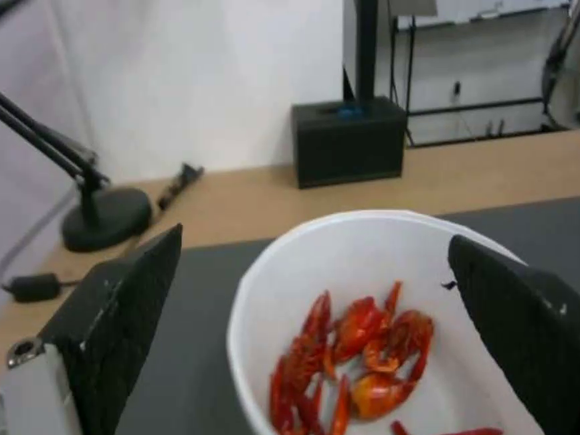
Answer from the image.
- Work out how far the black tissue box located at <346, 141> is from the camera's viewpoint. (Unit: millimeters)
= 592
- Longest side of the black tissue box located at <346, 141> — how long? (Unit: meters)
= 0.204
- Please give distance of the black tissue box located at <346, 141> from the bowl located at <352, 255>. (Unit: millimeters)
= 300
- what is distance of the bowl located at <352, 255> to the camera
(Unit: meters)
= 0.334
